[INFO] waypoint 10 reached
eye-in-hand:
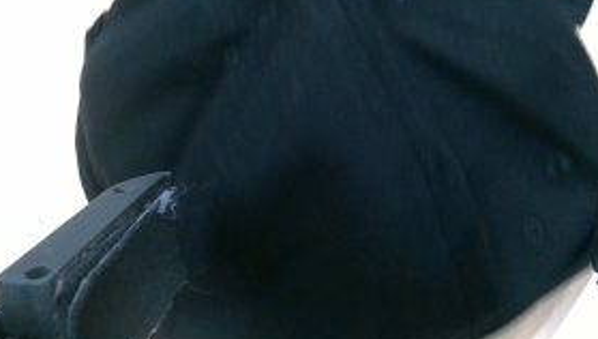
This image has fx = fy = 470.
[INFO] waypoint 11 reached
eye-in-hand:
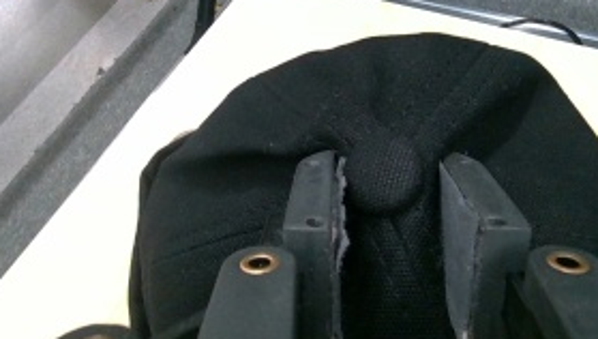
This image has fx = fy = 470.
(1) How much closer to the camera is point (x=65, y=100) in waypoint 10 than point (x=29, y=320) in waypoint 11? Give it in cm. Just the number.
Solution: 19.4
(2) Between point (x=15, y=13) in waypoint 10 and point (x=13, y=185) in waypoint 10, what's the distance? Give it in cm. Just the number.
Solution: 10.1
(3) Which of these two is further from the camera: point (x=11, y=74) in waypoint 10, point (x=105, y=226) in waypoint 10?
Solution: point (x=11, y=74) in waypoint 10
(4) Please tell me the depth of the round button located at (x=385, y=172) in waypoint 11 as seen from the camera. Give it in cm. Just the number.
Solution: 10.3
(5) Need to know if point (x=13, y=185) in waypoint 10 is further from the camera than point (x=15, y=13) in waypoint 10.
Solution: no
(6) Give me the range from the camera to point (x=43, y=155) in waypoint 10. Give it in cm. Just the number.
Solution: 22.0
